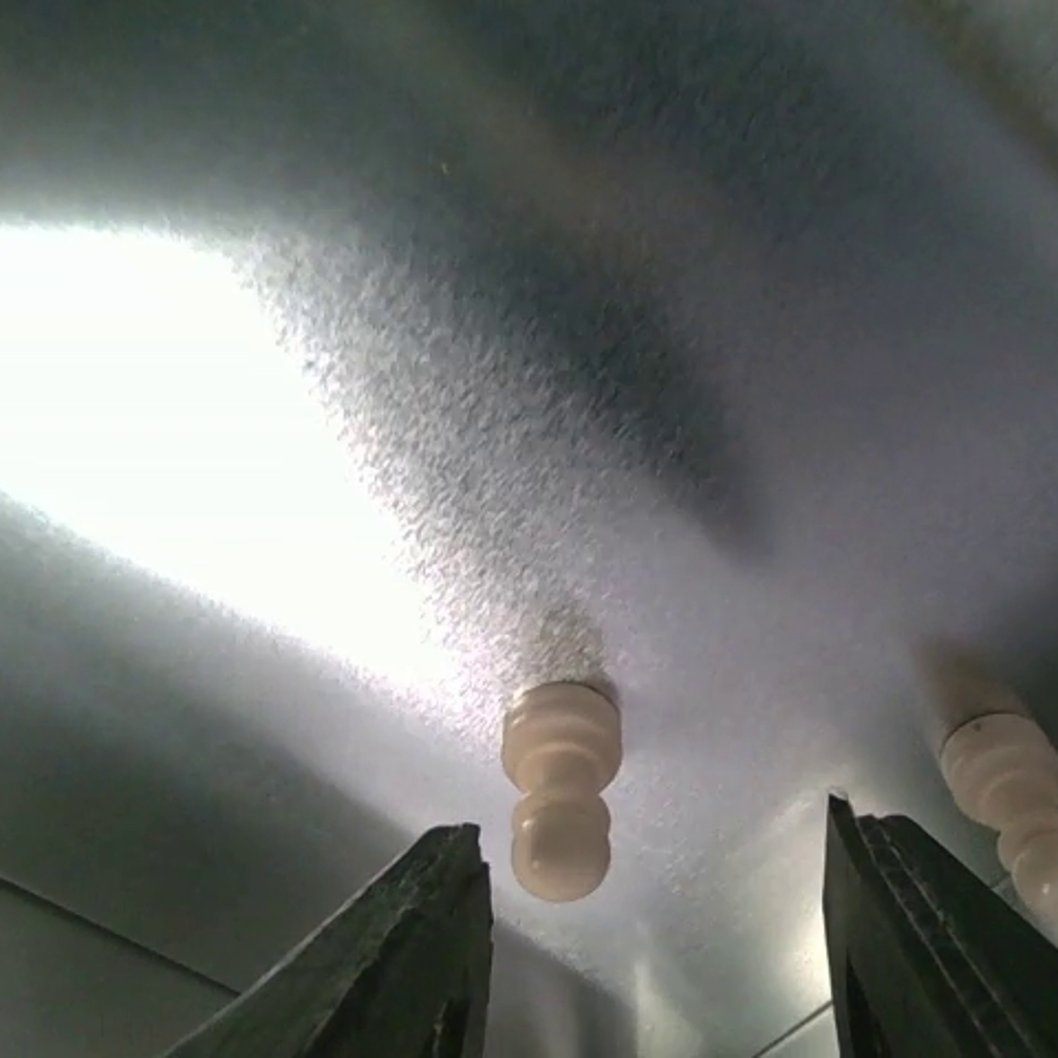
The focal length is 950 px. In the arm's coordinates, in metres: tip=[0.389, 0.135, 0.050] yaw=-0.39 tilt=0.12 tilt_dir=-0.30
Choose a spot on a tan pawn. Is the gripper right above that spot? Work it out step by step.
Tan pawn: pixel (560, 743)
Spot straight below the gripper: (646, 659)
Offset right in the image ≈ -0.013 m
Offset up in the image ≈ -0.006 m
Image right, in the arm's axes = (cos(yaw), sin(yaw)) = (cos(-0.39), sin(-0.39)) = (0.925, -0.380)
Image up, in the arm's axes = (-sin(yaw), cos(yaw)) = (0.380, 0.925)
Move = offset right × image right + offset up × image up = -0.013 × (0.925, -0.380) + (-0.006) × (0.380, 0.925) = (-0.014, -0.001) m
Target = tip + move = (0.389, 0.135) + (-0.014, -0.001) = (0.375, 0.134) m
Distance to move = √((-0.014)² + (-0.001)²) = 0.014 m
Lined up (within 0.02 m)? 0.014 < 0.02, so yes
